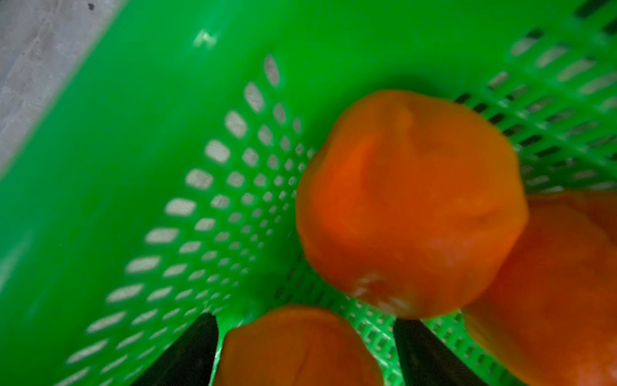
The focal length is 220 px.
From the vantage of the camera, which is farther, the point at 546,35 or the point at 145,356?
the point at 145,356

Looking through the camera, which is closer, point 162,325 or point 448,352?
point 448,352

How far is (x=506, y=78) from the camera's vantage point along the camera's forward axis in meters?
0.067

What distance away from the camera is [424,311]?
0.230 feet

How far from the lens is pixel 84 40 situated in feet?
0.462

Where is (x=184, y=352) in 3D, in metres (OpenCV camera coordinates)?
(-0.038, 0.047, 0.069)

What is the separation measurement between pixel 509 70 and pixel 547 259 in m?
0.056

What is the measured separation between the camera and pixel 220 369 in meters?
0.083

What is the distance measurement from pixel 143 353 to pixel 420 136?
0.134 metres

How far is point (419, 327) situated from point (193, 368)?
81 mm

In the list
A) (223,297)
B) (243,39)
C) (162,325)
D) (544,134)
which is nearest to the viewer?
(243,39)

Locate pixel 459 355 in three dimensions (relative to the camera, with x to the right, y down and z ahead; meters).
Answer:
(0.083, 0.081, 0.116)

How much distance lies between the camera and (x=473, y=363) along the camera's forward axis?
11.5cm

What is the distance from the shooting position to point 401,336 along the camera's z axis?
0.283 ft

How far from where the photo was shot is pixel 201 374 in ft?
0.263

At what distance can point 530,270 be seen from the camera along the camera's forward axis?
6.9 centimetres

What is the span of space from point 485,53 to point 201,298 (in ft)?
0.470
